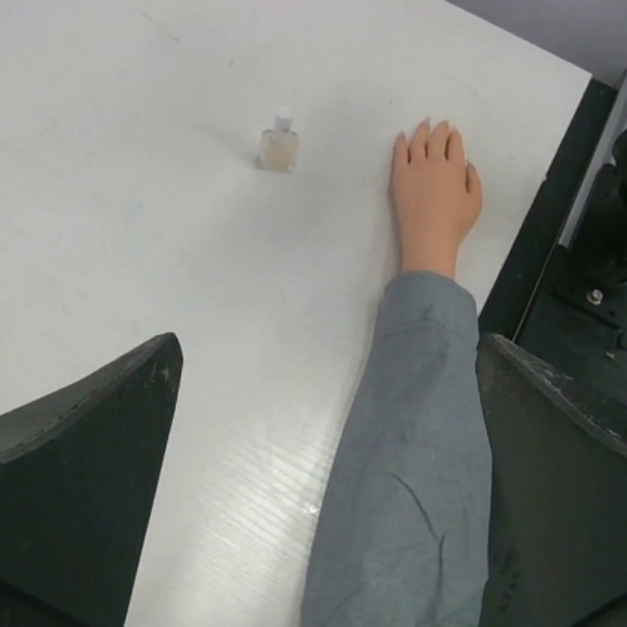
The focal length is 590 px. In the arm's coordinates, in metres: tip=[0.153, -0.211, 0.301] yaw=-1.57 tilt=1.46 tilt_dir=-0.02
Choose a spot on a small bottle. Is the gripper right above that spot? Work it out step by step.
Small bottle: at (279, 142)
Going straight down, the gripper lands at: (259, 533)
Error right in the picture ≈ -0.008 m (measured in the arm's xy plane; from this camera angle, the point appears right of the landing spot)
Error up in the picture ≈ 0.323 m
Picture right, in the arm's axes = (cos(yaw), sin(yaw)) = (cos(-1.57), sin(-1.57)) = (0.001, -1.000)
Picture up, in the arm's axes = (-sin(yaw), cos(yaw)) = (1.000, 0.001)
Move = error right × picture right + error up × picture up = -0.008 × (0.001, -1.000) + 0.323 × (1.000, 0.001) = (0.323, 0.008) m
Target = tip + move = (0.153, -0.211) + (0.323, 0.008) = (0.476, -0.203) m
Length of the move = √(0.323² + 0.008²) = 0.323 m
Lined up (within 0.02 m)? 0.323 ≥ 0.02, so no
